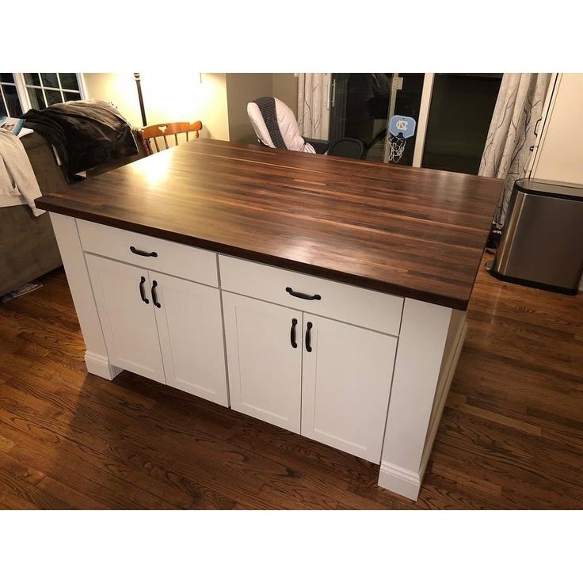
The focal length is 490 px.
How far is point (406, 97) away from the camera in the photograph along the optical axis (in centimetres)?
402

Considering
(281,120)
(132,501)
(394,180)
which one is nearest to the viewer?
(132,501)

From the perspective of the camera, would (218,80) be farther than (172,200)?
Yes

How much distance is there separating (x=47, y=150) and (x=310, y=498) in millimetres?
2539

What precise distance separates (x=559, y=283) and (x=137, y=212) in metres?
2.60

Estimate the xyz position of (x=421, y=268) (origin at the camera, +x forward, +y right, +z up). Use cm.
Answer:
(145, 38, 7)

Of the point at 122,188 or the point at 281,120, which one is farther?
the point at 281,120

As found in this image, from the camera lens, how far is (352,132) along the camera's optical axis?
15.4 feet

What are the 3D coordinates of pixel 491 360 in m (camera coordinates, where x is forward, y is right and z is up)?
(2.51, 1.03, -0.35)

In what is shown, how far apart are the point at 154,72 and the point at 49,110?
1174mm

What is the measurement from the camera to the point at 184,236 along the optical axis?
164 cm

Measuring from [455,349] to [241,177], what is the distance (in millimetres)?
1284

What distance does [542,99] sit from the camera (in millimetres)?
3227

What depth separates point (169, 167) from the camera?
2.27m

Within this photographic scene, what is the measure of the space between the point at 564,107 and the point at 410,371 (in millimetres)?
2411

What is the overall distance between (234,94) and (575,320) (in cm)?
305

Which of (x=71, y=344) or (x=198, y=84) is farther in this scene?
(x=198, y=84)

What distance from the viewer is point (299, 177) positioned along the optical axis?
218cm

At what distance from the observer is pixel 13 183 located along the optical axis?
2.75 metres

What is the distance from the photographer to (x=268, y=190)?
2.02 m

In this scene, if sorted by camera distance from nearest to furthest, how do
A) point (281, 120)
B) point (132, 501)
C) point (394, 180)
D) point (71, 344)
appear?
point (132, 501), point (394, 180), point (71, 344), point (281, 120)

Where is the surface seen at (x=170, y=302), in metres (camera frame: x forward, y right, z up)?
(1.94, -0.48, -0.05)

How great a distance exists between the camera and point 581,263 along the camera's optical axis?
2.95 meters
